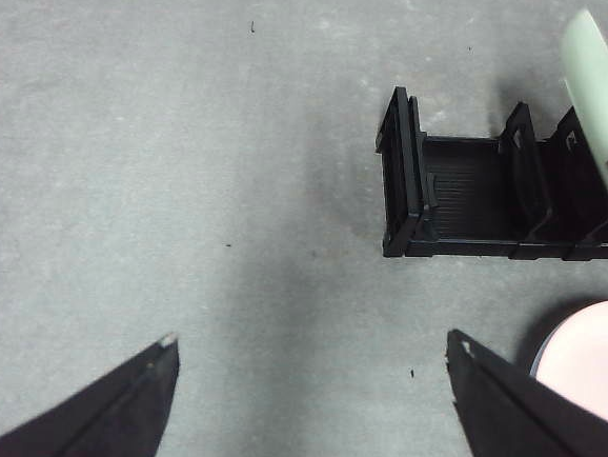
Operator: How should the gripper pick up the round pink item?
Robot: Grip it gently by its rim and keep it steady while lifting.
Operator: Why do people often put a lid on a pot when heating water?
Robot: A lid keeps heat in, so the water boils sooner.
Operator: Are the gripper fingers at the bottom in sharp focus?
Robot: No, they look blurry.
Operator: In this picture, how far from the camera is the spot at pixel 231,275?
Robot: roughly 15.6 inches
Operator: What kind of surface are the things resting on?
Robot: They are on a plain grey surface with a few small dark specks.
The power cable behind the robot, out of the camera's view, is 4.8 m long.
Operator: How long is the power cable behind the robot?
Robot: The power cable is 4.8 m long.
